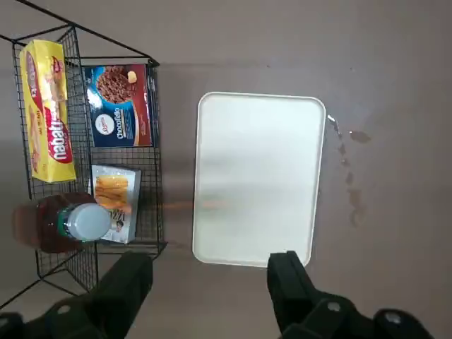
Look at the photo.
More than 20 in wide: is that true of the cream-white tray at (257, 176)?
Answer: no
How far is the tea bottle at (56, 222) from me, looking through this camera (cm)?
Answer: Around 31.1 cm.
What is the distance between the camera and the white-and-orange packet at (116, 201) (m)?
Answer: Around 0.570 m.
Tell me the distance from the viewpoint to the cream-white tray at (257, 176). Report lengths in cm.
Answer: The camera is 60.0 cm from the cream-white tray at (257, 176).
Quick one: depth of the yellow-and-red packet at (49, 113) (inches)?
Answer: Depth: 14.9 in.
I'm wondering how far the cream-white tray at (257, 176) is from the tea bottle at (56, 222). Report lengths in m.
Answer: 0.393 m or so.
